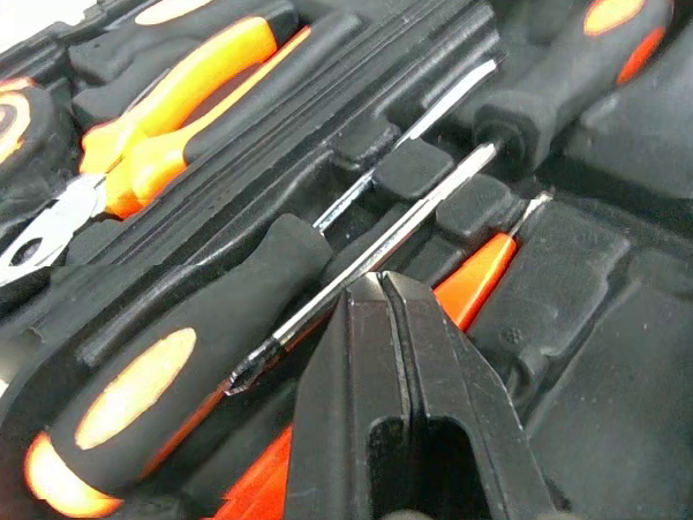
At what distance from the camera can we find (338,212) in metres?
0.13

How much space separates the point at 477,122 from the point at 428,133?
0.053ft

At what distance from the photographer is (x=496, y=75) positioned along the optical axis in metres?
0.15

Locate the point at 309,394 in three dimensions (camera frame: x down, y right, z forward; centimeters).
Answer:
(1.8, -0.5, 6.1)

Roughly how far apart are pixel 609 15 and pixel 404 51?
6.0 cm

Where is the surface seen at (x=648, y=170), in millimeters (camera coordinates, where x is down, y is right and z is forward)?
(-22, 75, 112)

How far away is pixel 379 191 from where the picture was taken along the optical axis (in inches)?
4.92

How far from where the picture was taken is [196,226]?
116 mm

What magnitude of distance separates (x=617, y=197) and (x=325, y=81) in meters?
0.09

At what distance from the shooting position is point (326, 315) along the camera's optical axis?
10.0 cm

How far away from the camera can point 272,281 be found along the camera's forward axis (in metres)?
0.11

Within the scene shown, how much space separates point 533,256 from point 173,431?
89 mm

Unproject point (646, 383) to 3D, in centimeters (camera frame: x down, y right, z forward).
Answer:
(2.7, 6.5, 9.8)

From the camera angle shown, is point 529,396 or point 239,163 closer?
point 529,396

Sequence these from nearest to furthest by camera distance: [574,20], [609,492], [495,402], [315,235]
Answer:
1. [495,402]
2. [609,492]
3. [315,235]
4. [574,20]

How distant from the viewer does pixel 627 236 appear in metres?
0.11

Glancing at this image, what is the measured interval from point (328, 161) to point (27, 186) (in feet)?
0.32

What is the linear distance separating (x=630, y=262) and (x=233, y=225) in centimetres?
9.8

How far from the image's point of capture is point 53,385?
0.326 feet

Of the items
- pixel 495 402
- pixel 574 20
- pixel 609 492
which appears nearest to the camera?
pixel 495 402

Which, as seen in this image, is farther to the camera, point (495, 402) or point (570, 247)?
point (570, 247)

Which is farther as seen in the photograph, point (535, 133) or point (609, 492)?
point (535, 133)

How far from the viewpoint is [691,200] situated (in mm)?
106
